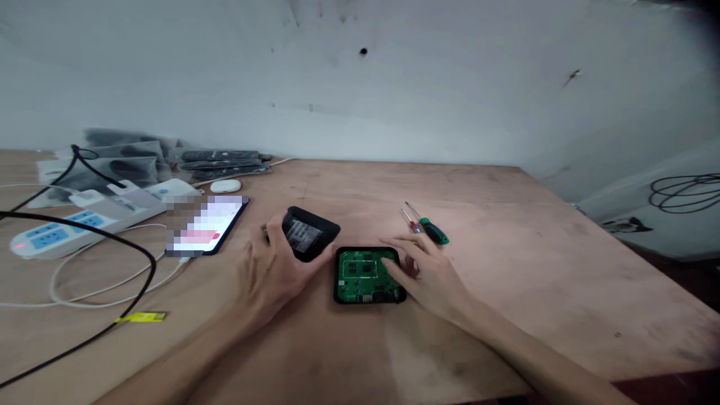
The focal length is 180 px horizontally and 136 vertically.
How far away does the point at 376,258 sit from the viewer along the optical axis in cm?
31.9

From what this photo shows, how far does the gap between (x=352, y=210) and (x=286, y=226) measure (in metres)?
0.15

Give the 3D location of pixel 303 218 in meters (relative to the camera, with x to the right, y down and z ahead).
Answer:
(-0.095, 0.032, 0.301)

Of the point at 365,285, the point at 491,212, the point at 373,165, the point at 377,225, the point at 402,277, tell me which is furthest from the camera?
the point at 373,165

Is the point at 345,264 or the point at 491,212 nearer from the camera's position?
the point at 345,264

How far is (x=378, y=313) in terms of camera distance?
25.9 cm

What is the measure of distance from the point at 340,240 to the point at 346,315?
0.15 meters

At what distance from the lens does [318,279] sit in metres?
0.28

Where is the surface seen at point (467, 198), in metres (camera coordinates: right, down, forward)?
(0.293, -0.018, 0.476)

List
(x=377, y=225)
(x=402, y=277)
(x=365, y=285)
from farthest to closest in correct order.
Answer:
1. (x=377, y=225)
2. (x=365, y=285)
3. (x=402, y=277)

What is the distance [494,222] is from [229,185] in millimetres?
626

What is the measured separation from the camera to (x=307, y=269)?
253mm

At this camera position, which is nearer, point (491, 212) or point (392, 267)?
point (392, 267)

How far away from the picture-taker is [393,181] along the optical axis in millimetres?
496

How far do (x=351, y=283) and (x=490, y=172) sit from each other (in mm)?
629

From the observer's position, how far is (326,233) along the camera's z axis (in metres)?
0.29

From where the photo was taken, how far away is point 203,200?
0.43 meters

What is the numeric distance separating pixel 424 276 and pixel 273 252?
0.21m

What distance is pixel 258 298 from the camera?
217 millimetres

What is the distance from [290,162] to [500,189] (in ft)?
2.06

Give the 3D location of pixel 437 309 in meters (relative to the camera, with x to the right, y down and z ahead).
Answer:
(0.100, 0.177, 0.225)

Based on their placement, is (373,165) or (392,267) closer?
(392,267)

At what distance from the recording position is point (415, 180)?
509 mm
